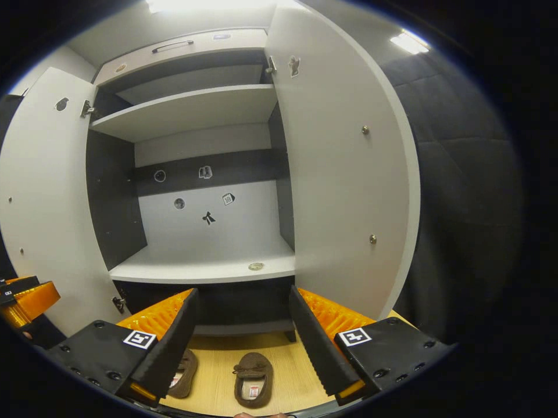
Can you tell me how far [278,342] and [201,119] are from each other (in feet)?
2.629

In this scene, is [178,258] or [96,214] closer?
[96,214]

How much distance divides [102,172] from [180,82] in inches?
15.79

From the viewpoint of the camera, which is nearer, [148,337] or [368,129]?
[148,337]

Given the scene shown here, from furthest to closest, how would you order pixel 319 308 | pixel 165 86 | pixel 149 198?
pixel 149 198 > pixel 165 86 > pixel 319 308

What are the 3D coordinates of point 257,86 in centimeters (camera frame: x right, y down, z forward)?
(-3.0, -31.2, 32.9)

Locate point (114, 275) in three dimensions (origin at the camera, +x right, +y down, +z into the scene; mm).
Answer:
(-388, 187, 288)

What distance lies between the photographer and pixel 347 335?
0.218ft

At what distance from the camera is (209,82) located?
0.445 meters

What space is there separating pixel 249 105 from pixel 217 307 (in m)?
0.660

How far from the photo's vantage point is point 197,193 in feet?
1.873

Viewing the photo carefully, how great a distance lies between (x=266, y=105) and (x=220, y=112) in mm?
129

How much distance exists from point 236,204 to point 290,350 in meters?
0.561

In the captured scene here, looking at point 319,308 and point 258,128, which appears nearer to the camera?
point 319,308

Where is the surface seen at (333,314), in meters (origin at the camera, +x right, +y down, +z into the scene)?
(0.039, 0.075, 0.097)

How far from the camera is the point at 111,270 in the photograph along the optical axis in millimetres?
304

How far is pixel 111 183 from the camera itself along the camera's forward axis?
1.188ft

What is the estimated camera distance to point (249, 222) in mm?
615

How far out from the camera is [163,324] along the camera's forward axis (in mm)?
72

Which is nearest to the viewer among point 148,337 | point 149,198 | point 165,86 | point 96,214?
point 148,337

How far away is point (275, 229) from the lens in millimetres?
633

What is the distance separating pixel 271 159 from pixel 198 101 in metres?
0.322

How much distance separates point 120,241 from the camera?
1.240 ft
